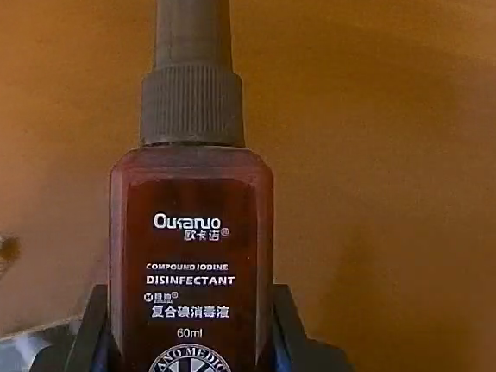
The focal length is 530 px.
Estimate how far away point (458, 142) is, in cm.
21.3
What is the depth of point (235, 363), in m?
0.096
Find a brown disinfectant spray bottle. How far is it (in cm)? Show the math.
Location: (192, 258)
Edges: (109, 234), (274, 235)
Apparent size = √((274 − 109)² + (235 − 234)²) = 165 px
Physical size ≈ 3.2 cm
Depth = focal length × physical size ÷ apparent size = 530 × 3.2 ÷ 165 = 10.3 cm
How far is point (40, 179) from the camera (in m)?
0.305
